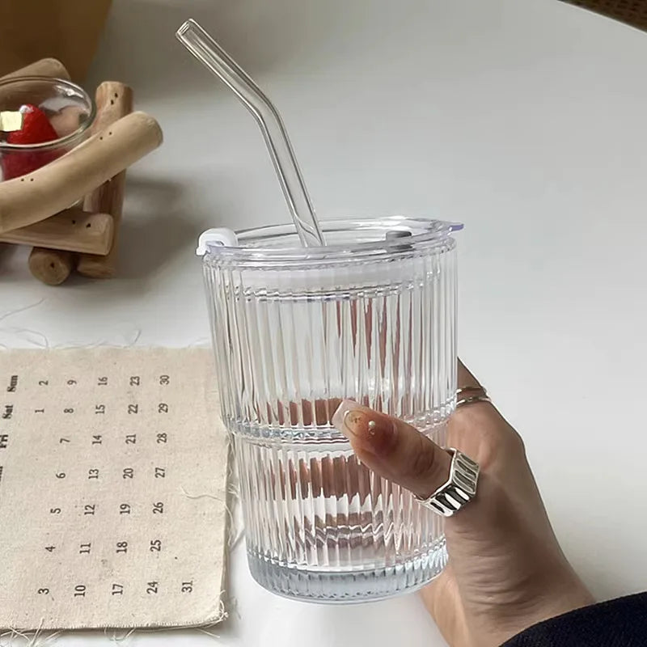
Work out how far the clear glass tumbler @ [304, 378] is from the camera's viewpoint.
490 mm
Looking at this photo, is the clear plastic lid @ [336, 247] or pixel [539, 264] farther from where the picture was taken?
pixel [539, 264]
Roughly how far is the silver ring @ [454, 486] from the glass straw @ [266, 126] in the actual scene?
141 mm
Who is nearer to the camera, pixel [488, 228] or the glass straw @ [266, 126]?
the glass straw @ [266, 126]
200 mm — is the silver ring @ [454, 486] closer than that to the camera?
no
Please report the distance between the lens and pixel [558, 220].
773 mm
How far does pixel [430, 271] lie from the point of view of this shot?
487 mm
